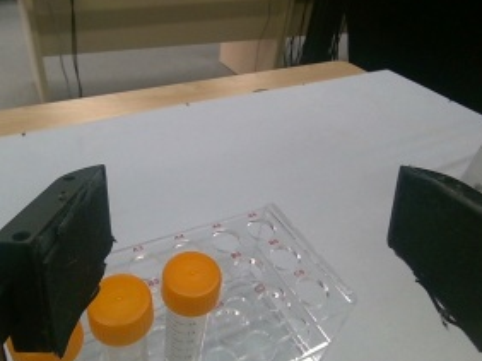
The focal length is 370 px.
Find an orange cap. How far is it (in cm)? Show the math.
Pixel: (192, 274)
Edges: (192, 252), (192, 315)
Size in the image = 315 - 252 = 63 px
Actual size ≈ 2.2 cm
Distance = focal length · actual size / size in the image = 370 · 2.2 / 63 = 12.9 cm
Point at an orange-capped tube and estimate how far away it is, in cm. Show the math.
Pixel: (120, 313)
Edges: (91, 330), (149, 330)
Size in the image = 149 - 91 = 58 px
Actual size ≈ 1.8 cm
Distance = focal length · actual size / size in the image = 370 · 1.8 / 58 = 11.5 cm
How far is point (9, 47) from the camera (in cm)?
243.8
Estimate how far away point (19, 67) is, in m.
2.209
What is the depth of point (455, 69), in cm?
112.8
